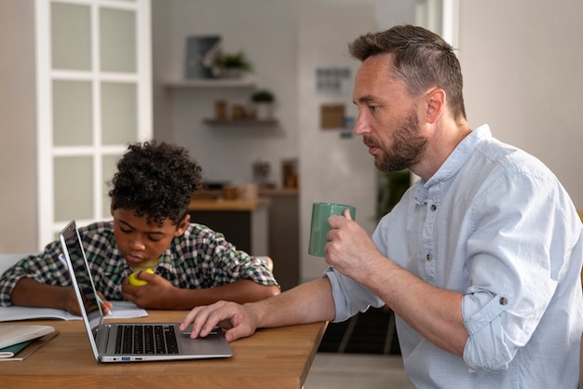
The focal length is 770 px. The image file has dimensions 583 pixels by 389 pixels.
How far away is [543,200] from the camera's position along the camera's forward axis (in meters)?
1.47

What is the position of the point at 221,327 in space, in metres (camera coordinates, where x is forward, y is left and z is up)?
(1.71, 0.16, -0.29)

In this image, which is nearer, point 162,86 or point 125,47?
point 125,47

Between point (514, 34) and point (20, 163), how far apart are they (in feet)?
7.84

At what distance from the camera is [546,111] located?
2.92m

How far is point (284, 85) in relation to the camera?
7.63 metres

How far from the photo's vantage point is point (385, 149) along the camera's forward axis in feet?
5.60

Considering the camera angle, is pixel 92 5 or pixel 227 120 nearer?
pixel 92 5

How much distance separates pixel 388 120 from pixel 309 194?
525 cm

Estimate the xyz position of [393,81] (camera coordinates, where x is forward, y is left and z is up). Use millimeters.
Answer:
(1676, -221, 245)

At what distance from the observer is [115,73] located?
13.7 feet

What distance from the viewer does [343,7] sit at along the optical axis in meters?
6.86

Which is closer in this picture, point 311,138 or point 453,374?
point 453,374

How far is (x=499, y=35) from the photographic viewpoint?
307 cm

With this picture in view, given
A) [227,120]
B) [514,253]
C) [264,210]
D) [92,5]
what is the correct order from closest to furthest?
[514,253], [92,5], [264,210], [227,120]

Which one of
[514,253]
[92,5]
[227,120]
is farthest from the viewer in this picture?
[227,120]

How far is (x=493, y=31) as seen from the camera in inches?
122

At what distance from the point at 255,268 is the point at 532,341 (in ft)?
2.60

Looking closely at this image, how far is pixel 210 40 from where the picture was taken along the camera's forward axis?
7.70m

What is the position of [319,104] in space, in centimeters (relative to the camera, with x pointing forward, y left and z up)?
(688, -25, 80)

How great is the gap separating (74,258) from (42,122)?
2.64 m

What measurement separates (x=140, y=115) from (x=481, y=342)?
3160 millimetres

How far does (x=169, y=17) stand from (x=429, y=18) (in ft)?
13.6
